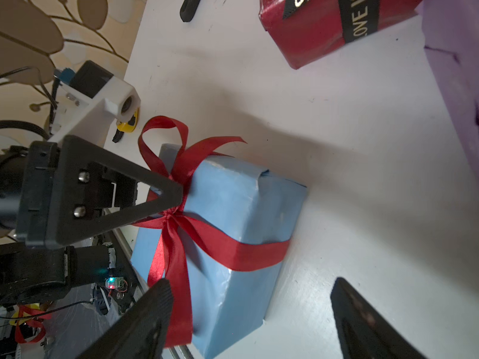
### Where's the lilac box near (477, 33) relative to the claw, left or right?
1. left 2. right
2

### Check whether the dark red box near (306, 27) sits less than 30 cm away from the jaw tips.
1. No 2. Yes
2

### From where this photo was taken, how far away is the lilac box near (477, 33)?
1. 8.2 cm 2. 5.6 cm
1

